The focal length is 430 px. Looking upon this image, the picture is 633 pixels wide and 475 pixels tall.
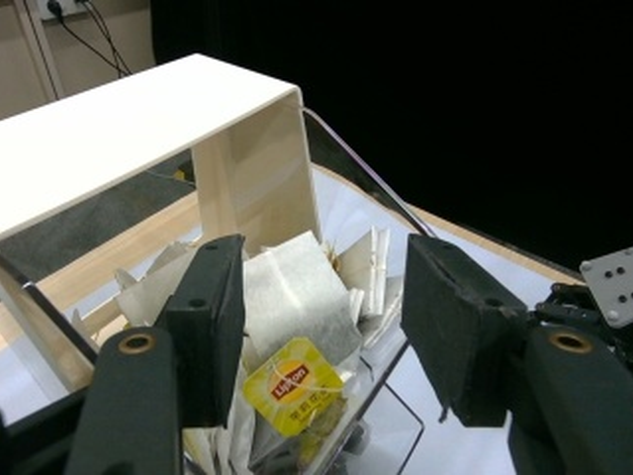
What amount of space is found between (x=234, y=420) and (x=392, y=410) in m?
0.151

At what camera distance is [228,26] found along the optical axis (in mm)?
1245

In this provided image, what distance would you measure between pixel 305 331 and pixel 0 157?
0.116 m

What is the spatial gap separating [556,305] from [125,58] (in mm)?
1606

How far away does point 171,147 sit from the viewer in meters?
0.143

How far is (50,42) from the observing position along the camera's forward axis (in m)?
1.295

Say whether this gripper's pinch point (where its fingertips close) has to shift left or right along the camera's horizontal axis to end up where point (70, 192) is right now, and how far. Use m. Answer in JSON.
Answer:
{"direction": "left", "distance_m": 0.074}

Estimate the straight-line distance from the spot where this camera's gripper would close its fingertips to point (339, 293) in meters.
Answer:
0.047

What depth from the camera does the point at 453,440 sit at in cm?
33.1

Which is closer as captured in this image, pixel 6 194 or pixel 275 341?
pixel 6 194

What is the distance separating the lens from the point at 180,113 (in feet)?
0.528

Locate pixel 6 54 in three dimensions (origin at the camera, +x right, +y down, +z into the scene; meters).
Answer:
(-0.922, -0.546, 1.215)

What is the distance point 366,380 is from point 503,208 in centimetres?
94.0

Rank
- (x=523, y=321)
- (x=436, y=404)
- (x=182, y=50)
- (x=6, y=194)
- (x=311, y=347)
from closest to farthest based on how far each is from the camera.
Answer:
1. (x=523, y=321)
2. (x=6, y=194)
3. (x=311, y=347)
4. (x=436, y=404)
5. (x=182, y=50)

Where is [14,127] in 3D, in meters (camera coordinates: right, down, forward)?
(-0.108, -0.039, 0.146)

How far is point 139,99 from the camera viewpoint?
168 mm

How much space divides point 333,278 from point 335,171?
0.059 m

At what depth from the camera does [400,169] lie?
1.129 metres

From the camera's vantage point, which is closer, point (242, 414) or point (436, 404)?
point (242, 414)

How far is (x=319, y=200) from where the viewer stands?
0.223 metres

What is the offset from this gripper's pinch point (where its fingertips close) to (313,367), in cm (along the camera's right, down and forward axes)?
(-0.4, 3.7, 3.3)

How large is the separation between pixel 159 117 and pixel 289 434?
12.4 centimetres

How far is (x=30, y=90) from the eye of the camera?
131.4cm

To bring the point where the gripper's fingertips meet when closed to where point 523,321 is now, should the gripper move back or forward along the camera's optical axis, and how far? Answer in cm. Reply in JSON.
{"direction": "back", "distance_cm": 4.0}

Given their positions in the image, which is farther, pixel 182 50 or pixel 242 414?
pixel 182 50

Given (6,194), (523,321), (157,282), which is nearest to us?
(523,321)

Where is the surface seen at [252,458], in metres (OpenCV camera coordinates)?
(-0.021, 0.073, 0.141)
